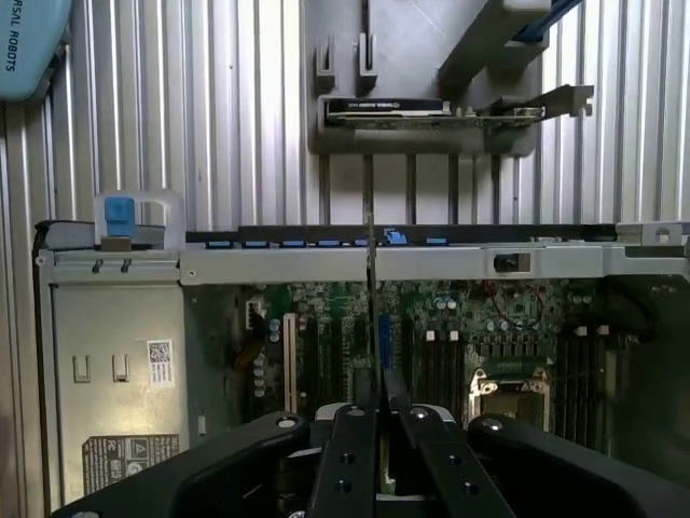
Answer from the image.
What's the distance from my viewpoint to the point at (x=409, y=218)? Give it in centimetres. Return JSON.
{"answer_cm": 39.6}
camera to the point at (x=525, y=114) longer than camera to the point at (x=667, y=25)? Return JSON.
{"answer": false}
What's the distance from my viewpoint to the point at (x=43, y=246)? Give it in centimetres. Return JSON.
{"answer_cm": 21.2}
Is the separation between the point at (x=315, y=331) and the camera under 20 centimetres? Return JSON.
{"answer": false}
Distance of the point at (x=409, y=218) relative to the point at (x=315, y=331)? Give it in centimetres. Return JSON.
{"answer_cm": 13.5}
